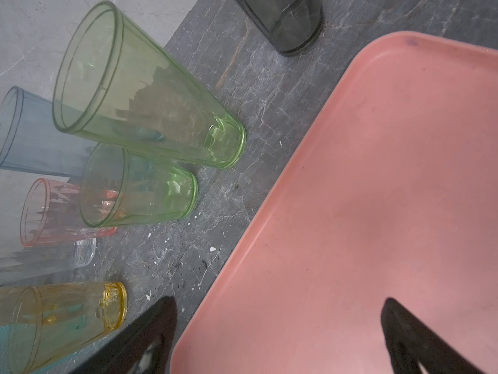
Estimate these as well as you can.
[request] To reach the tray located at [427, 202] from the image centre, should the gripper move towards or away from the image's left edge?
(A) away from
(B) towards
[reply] A
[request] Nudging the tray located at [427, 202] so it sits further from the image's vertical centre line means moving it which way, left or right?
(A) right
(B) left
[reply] A
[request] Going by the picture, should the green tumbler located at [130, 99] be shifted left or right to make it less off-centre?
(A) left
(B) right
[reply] B
